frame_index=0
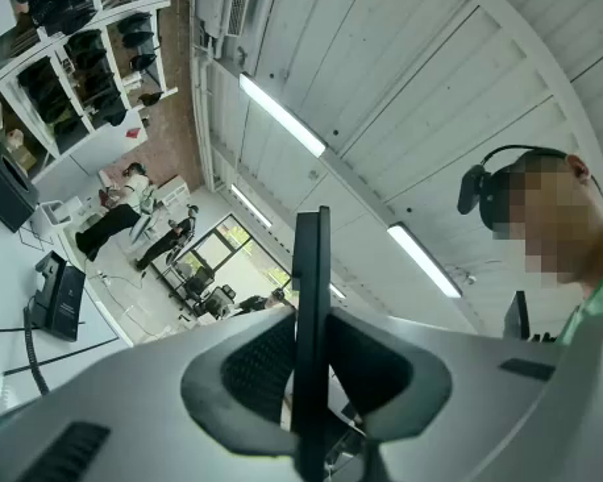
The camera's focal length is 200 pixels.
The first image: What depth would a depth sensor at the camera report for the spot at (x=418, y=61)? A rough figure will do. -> approx. 1.0 m
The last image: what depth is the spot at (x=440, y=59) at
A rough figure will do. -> approx. 0.9 m
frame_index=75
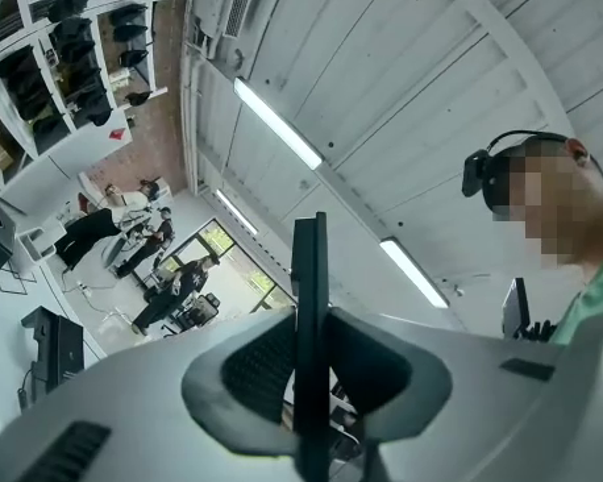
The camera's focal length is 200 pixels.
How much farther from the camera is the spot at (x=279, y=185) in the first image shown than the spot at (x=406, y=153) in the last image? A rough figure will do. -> 2.0 m
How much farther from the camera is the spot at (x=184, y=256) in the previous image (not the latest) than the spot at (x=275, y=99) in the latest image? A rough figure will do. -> 3.0 m
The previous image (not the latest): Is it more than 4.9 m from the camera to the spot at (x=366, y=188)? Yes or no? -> no
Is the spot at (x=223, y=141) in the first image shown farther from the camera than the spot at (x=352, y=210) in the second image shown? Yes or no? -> yes
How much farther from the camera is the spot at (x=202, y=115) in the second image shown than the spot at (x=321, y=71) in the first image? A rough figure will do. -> 1.6 m
